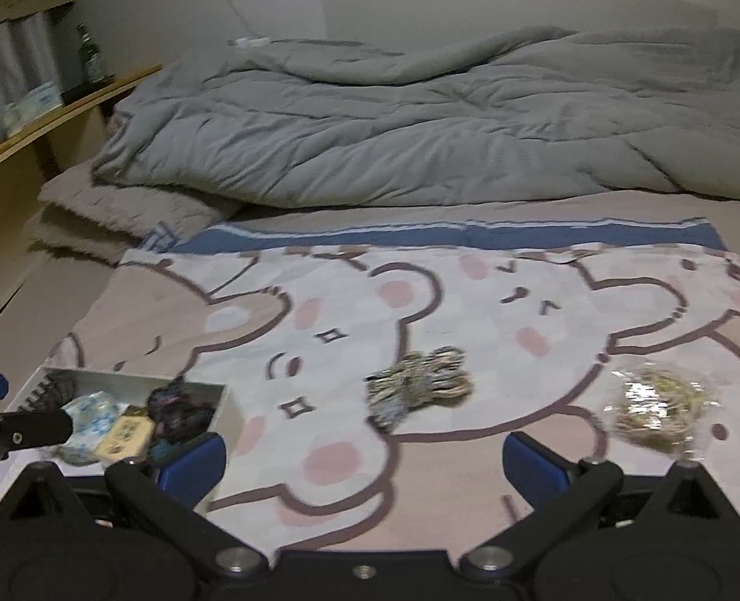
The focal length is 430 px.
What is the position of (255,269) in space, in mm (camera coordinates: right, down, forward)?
(-162, -45, 597)

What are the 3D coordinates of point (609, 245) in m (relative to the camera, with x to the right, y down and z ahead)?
(0.319, -0.078, 0.508)

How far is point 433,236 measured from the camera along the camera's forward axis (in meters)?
0.605

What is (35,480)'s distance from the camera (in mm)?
64

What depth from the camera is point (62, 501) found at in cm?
5.8

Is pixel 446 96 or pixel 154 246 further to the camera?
pixel 446 96

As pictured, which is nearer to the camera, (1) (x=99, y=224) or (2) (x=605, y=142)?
(2) (x=605, y=142)

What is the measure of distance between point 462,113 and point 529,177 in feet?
0.680

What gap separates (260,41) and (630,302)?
1.031 meters

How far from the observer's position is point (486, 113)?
0.761m

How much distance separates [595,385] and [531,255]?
211 mm

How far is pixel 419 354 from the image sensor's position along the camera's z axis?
1.260 ft

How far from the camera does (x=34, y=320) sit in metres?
0.630

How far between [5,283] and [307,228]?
0.729 meters

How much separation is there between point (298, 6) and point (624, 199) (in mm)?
993

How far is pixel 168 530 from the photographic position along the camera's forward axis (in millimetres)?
58

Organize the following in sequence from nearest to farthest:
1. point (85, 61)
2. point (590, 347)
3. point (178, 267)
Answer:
point (590, 347), point (178, 267), point (85, 61)

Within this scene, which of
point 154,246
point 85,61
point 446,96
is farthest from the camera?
point 85,61

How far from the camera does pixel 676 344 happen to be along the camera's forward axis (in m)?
0.368

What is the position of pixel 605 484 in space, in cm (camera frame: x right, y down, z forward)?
(4.8, 3.6, 7.2)

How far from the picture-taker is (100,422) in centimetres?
38.7

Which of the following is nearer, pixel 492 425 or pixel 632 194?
pixel 492 425

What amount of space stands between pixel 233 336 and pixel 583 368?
39.8cm
